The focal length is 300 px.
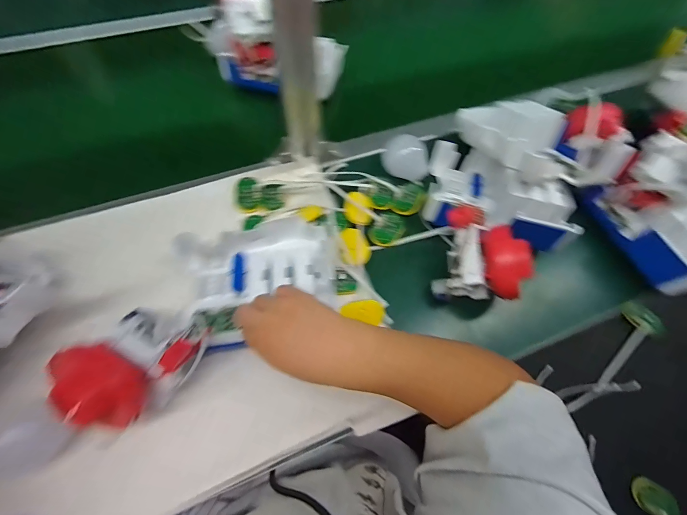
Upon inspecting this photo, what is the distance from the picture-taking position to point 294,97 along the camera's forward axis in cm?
35.0

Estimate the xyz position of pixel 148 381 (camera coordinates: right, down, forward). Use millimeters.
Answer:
(-187, 119, 290)

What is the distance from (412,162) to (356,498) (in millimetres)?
401

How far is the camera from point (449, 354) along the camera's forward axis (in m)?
0.29

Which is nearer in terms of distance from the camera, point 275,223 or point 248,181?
point 275,223

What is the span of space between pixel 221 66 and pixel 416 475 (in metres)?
0.61

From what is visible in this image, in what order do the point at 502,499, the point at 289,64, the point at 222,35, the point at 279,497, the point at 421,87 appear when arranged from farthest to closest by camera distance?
the point at 421,87 > the point at 222,35 > the point at 289,64 > the point at 279,497 > the point at 502,499

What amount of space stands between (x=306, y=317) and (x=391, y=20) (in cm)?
85.0

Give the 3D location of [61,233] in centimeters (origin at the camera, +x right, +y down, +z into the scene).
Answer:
(-37.7, -3.2, 40.3)

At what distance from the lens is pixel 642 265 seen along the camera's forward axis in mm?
395

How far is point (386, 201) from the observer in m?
0.43

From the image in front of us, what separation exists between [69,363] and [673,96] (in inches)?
31.84

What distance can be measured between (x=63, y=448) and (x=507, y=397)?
419mm

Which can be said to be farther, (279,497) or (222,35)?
(222,35)

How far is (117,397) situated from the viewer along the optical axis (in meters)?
0.27

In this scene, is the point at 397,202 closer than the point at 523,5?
Yes

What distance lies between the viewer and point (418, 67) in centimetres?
85.0

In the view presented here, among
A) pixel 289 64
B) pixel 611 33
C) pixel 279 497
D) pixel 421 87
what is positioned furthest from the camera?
pixel 611 33

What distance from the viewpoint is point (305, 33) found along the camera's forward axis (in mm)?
292

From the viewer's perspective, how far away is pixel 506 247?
1.075ft

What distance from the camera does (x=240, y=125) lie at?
0.67 meters

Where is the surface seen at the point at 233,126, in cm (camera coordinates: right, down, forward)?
(-24.2, -28.9, 66.5)

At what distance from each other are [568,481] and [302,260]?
0.27 metres
